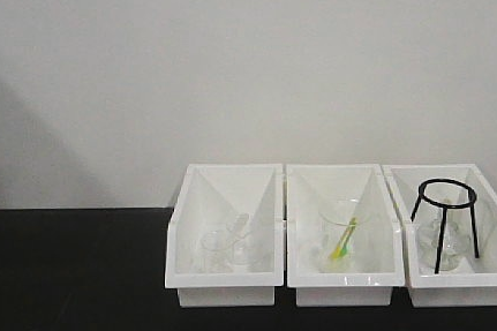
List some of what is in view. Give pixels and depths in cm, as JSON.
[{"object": "yellow green dropper", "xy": [340, 251], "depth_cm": 85.9}, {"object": "glass beaker in middle bin", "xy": [339, 224], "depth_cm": 93.8}, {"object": "glassware in left bin", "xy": [219, 250], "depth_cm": 88.4}, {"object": "black wire tripod stand", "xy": [422, 198], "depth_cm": 92.7}, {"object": "glass flask in right bin", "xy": [456, 256], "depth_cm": 86.4}]
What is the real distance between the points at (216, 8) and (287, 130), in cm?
23.3
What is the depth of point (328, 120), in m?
0.960
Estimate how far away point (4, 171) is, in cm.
98.6
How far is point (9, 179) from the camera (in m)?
0.994
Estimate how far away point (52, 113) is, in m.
0.950
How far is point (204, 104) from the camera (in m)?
0.939
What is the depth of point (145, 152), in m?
0.976
